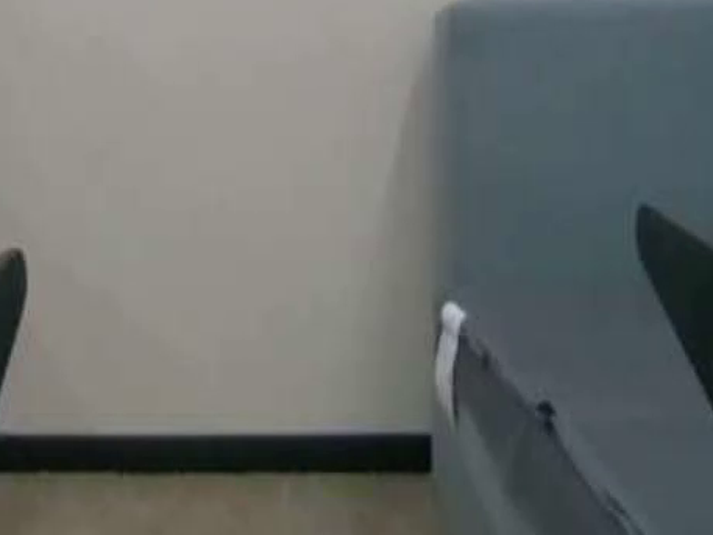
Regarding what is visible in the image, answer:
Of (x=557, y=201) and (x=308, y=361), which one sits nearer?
(x=557, y=201)

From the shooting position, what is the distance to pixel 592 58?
3.488ft

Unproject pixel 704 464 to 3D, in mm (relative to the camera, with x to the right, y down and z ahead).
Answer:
(222, 93, 531)

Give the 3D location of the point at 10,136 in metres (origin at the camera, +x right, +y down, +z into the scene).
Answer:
(-0.553, -0.155, 1.161)

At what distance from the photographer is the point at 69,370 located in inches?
48.24

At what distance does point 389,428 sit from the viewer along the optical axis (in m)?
1.30

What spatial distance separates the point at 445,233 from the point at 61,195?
0.60 m

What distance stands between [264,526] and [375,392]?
0.26 metres

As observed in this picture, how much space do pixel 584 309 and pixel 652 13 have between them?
0.38m

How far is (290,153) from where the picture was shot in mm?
1213

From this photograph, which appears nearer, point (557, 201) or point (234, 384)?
point (557, 201)

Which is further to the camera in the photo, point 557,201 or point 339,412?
point 339,412

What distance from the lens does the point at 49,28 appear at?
114.4 centimetres

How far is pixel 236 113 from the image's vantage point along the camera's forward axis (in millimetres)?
1194

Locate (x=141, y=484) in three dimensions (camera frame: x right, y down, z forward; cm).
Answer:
(-34.6, 25.8, 122.1)

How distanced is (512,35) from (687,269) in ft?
3.23

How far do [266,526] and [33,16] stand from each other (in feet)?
2.25

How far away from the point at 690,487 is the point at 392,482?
80.3cm

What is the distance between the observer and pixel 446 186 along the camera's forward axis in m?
1.10

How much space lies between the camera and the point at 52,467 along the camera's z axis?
1.24 meters

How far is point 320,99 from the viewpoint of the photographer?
1205 millimetres
